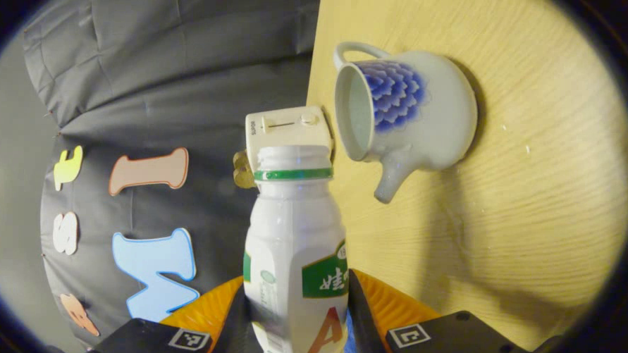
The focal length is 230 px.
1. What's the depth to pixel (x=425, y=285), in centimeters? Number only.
18.8
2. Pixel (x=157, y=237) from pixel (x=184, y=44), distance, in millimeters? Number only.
669
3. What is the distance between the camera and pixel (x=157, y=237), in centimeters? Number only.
49.4
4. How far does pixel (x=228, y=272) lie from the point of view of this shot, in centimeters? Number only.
49.1
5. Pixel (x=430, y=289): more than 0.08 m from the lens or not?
yes
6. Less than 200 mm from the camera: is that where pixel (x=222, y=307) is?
yes
